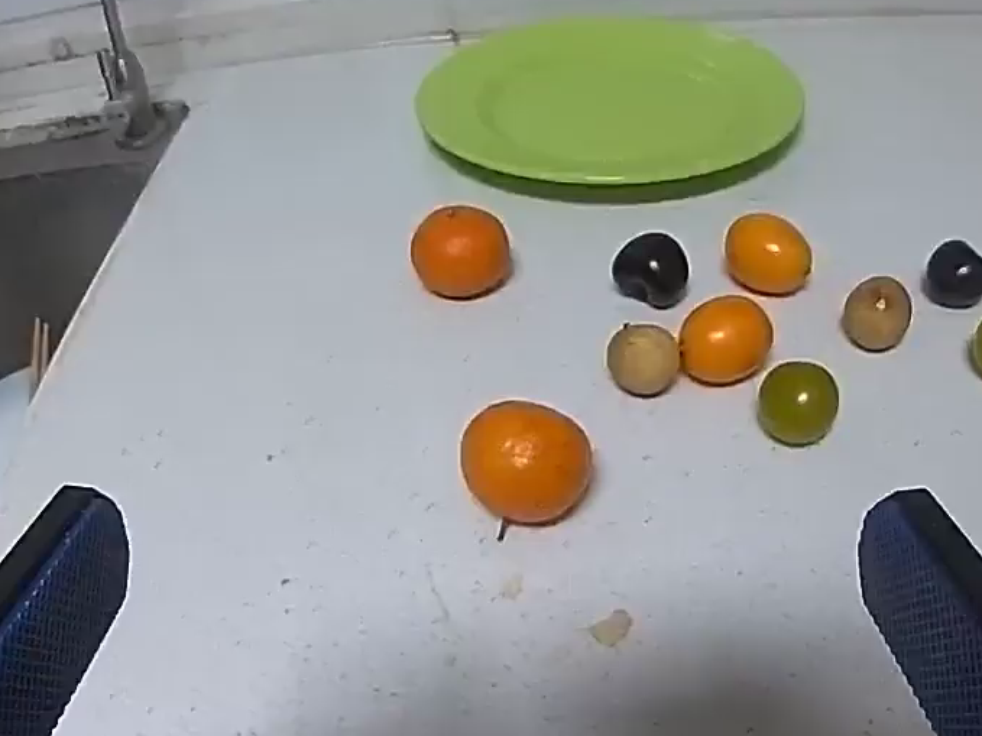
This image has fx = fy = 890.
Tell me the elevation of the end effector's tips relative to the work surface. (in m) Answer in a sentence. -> The drop is 0.123m.
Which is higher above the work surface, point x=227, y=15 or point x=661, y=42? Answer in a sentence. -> It's point x=227, y=15.
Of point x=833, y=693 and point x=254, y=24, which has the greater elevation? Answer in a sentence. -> It's point x=254, y=24.
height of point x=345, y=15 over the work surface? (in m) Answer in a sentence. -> Its height is 0.026m.
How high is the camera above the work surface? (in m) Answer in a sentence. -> It's 0.224m up.
